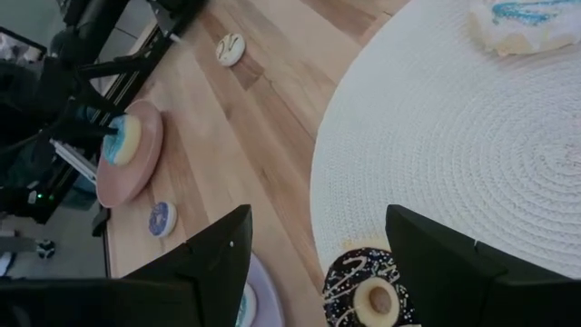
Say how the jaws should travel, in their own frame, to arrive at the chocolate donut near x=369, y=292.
right 4.2 cm, down 9.5 cm, forward 6.4 cm
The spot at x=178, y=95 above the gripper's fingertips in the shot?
yes
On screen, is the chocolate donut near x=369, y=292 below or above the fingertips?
below
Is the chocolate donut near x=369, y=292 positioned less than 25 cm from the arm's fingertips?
yes
